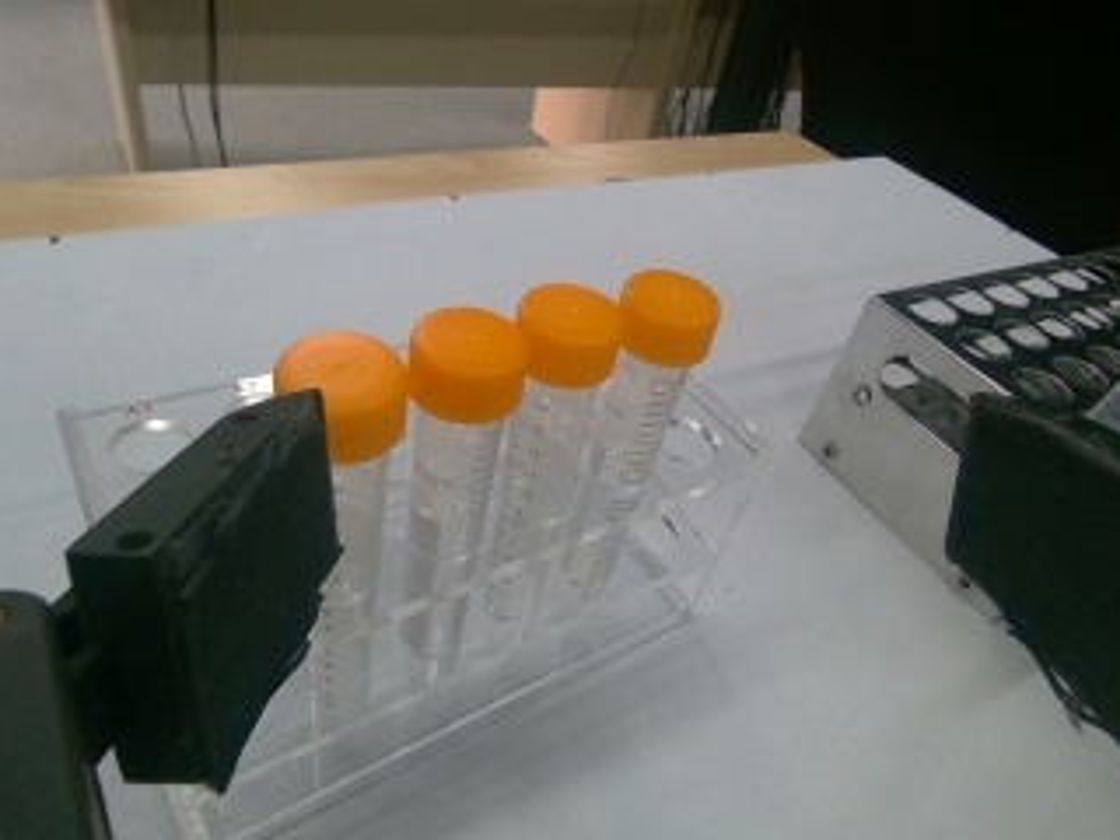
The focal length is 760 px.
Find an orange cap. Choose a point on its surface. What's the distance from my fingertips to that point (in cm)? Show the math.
Where the fingertips would meet: pixel (627, 470), depth ≈ 11.4 cm
Orange cap: pixel (337, 362), depth ≈ 12.2 cm
Ahead = object depth − fingertip depth = 12.2 − 11.4 = 0.8 cm
Right of the fingertips ≈ -4.6 cm
Down from the fingertips ≈ -1.7 cm
Distance = √(ahead² + right² + down²) = √(0.8² + (-4.6)² + (-1.7)²) = 5.0 cm
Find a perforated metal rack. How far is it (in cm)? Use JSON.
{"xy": [1034, 334], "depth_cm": 27.8}
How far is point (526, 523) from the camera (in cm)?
17.1
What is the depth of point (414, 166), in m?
0.51
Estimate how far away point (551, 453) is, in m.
0.16
